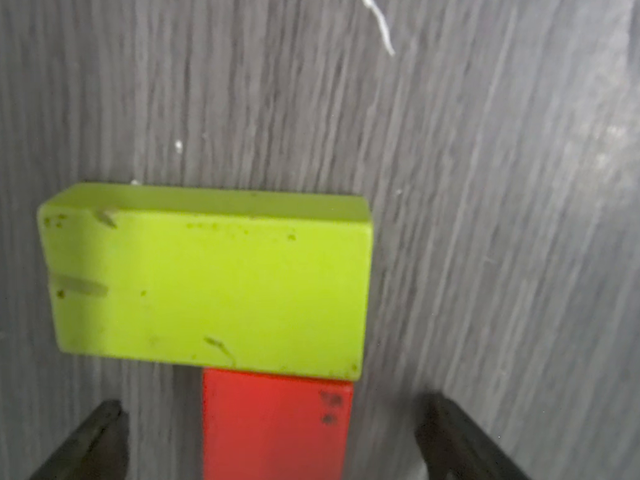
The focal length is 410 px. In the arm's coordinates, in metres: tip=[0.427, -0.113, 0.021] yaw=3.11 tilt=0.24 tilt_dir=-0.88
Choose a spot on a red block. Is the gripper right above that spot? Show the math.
Red block: at (277, 420)
Going straight down, the gripper lands at: (269, 426)
Error right in the image ≈ 0.003 m
Error up in the image ≈ 0.011 m
Image right, in the arm's axes = (cos(yaw), sin(yaw)) = (cos(3.11), sin(3.11)) = (-1.000, 0.032)
Image up, in the arm's axes = (-sin(yaw), cos(yaw)) = (-0.032, -1.000)
Move = error right × image right + error up × image up = 0.003 × (-1.000, 0.032) + 0.011 × (-0.032, -1.000) = (-0.003, -0.011) m
New position = tip + move = (0.427, -0.113) + (-0.003, -0.011) = (0.424, -0.124) m
Length of the move = √((-0.003)² + (-0.011)²) = 0.011 m
Lined up (within 0.02 m)? 0.011 < 0.02, so yes
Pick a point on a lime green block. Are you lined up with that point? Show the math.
Lime green block: at (219, 278)
Going straight down, the gripper lands at: (269, 426)
Error right in the image ≈ -0.007 m
Error up in the image ≈ 0.041 m
Image right, in the arm's axes = (cos(yaw), sin(yaw)) = (cos(3.11), sin(3.11)) = (-1.000, 0.032)
Image up, in the arm's axes = (-sin(yaw), cos(yaw)) = (-0.032, -1.000)
Move = error right × image right + error up × image up = -0.007 × (-1.000, 0.032) + 0.041 × (-0.032, -1.000) = (0.006, -0.041) m
New position = tip + move = (0.427, -0.113) + (0.006, -0.041) = (0.433, -0.154) m
Length of the move = √(0.006² + (-0.041)²) = 0.041 m
Lined up (within 0.02 m)? 0.041 ≥ 0.02, so no
